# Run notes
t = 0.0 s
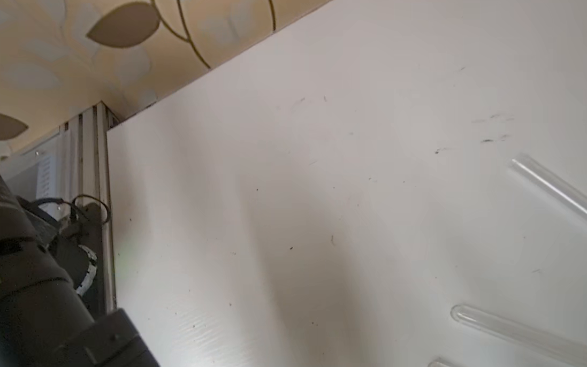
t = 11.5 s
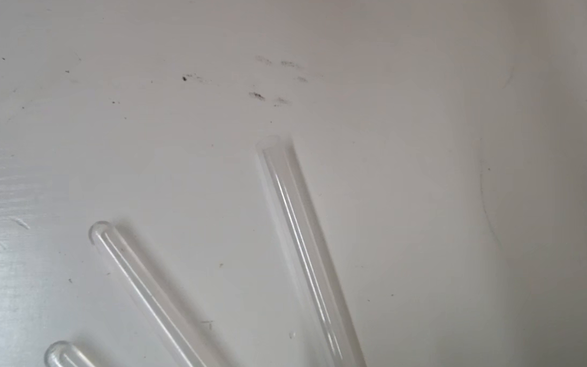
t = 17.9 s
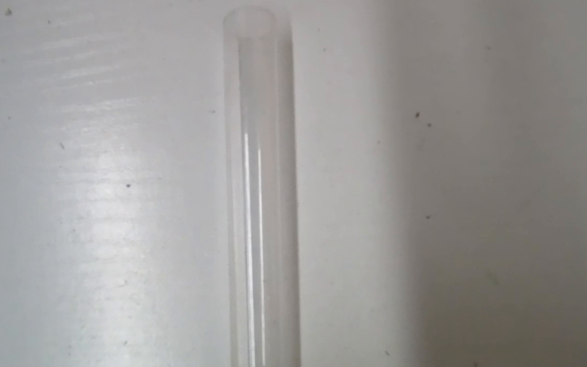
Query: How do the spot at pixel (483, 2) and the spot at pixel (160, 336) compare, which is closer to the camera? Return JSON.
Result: {"value": "spot at pixel (160, 336)"}
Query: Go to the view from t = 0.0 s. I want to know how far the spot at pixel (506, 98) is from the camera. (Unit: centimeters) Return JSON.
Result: {"value_cm": 38.4}
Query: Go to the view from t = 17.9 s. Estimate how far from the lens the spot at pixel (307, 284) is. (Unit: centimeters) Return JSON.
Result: {"value_cm": 9.8}
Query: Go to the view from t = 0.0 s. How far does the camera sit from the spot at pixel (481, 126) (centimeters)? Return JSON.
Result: {"value_cm": 37.4}
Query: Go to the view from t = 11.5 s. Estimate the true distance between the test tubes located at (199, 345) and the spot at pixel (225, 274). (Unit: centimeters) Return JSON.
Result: {"value_cm": 3.6}
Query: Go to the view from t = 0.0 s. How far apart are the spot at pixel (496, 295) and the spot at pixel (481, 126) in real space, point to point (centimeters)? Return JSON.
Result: {"value_cm": 15.3}
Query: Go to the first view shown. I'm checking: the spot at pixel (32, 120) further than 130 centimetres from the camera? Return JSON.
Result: {"value": false}
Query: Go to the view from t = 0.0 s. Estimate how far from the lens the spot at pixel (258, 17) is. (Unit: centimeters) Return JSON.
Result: {"value_cm": 60.5}
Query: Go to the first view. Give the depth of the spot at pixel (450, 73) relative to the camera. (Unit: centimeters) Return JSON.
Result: {"value_cm": 41.8}
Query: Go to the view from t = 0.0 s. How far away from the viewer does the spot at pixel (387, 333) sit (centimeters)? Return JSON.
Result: {"value_cm": 29.6}
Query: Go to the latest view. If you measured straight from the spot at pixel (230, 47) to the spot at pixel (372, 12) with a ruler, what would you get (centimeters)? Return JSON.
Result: {"value_cm": 4.1}
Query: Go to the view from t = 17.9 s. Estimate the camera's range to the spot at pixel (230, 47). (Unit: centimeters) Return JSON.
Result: {"value_cm": 10.7}
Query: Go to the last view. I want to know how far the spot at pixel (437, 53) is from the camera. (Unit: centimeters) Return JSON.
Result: {"value_cm": 11.3}
